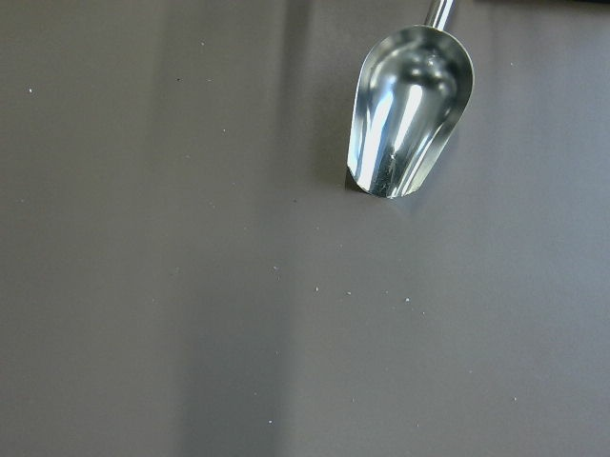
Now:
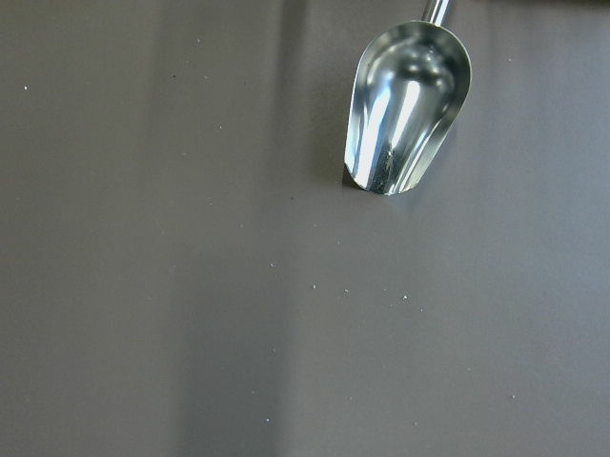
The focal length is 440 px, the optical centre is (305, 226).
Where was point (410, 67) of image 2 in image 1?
[412, 71]
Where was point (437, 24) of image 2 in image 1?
[440, 28]
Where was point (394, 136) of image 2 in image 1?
[396, 140]
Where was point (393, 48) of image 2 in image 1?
[395, 52]
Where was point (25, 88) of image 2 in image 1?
[29, 90]
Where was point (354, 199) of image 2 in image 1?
[356, 202]
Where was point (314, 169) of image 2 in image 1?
[316, 172]
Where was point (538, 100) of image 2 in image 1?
[540, 104]
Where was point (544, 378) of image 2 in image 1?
[545, 381]
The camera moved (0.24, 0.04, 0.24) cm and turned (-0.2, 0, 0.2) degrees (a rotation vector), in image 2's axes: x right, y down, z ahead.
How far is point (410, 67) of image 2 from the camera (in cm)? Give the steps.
In image 1: (412, 71)
Lens distortion: small
Without the rotation = (412, 71) rotated by (0.2, 0, -0.2) degrees = (412, 69)
Shift in x = 412 - 410 = 2 px, too small to triangulate
Depth by eye ≈ 40.1 cm
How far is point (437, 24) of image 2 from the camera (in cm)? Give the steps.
In image 1: (440, 28)
Lens distortion: small
Without the rotation = (440, 28) rotated by (0.2, 0, -0.2) degrees = (440, 26)
Shift in x = 440 - 437 = 3 px, too small to triangulate
Depth by eye ≈ 39.3 cm
